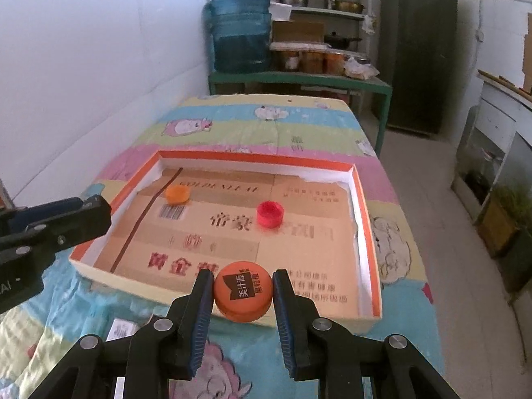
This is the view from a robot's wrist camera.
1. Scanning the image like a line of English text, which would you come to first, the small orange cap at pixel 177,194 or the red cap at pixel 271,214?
the small orange cap
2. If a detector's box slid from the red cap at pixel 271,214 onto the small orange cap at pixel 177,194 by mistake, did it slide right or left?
left
